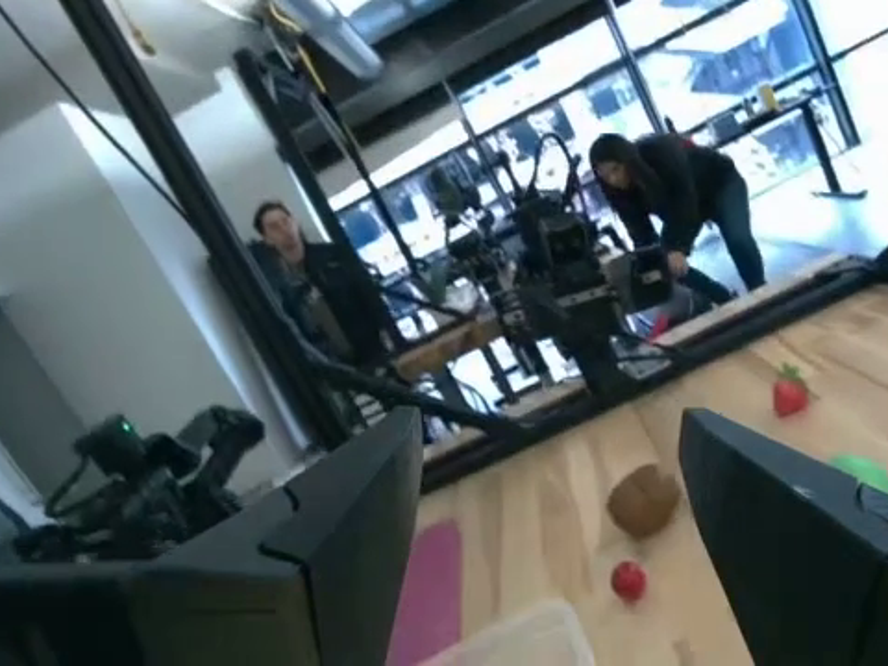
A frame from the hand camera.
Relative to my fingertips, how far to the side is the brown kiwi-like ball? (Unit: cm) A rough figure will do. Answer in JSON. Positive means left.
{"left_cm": -11}
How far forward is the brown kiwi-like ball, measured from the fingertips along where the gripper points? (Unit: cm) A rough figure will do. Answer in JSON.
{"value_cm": 34}
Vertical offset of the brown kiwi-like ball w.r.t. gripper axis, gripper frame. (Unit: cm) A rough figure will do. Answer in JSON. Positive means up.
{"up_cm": -26}
